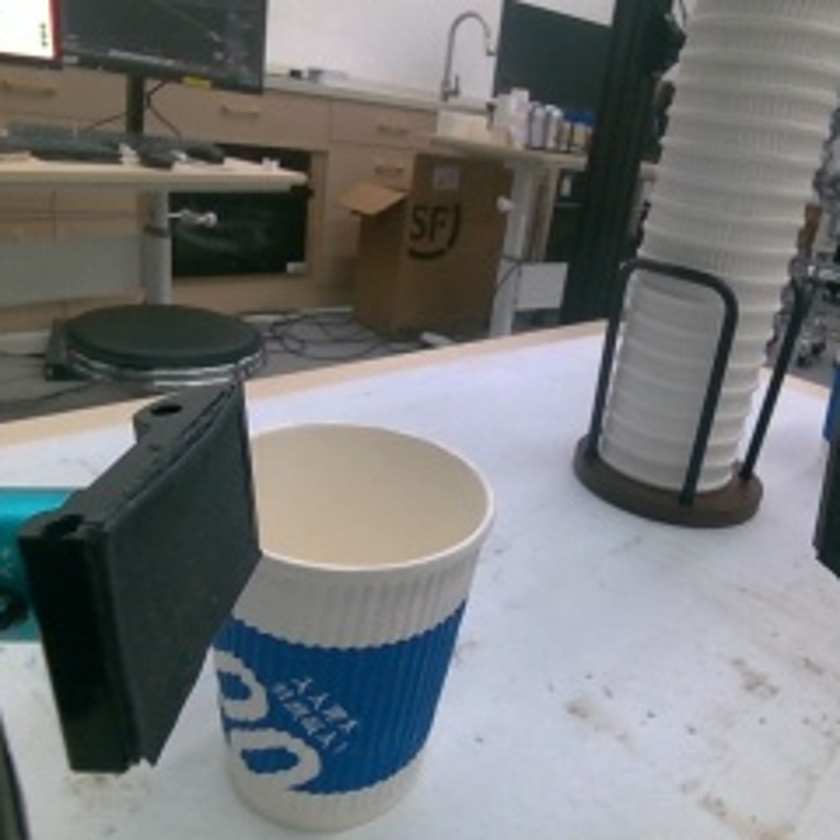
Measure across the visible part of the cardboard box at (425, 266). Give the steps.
Real size ≈ 61.1 cm
Edges: (425, 155), (425, 330)
Size in pixels = 330 - 155 = 175 px
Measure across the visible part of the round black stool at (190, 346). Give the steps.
Real size ≈ 28.4 cm
Edges: (68, 346), (260, 346)
Size in pixels = 260 - 68 = 192 px
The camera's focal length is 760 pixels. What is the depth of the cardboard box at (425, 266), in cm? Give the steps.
Depth = focal length * real size / size in pixels = 760 * 61.1 / 175 = 265.3 cm
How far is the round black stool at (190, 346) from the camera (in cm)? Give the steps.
Depth = focal length * real size / size in pixels = 760 * 28.4 / 192 = 112.4 cm
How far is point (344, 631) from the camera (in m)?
0.17
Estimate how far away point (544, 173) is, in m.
2.32
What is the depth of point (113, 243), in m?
1.83
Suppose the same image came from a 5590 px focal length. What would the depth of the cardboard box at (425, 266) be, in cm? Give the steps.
Depth = focal length * real size / size in pixels = 5590 * 61.1 / 175 = 1951.7 cm
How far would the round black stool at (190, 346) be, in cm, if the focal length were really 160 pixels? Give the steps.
Depth = focal length * real size / size in pixels = 160 * 28.4 / 192 = 23.7 cm
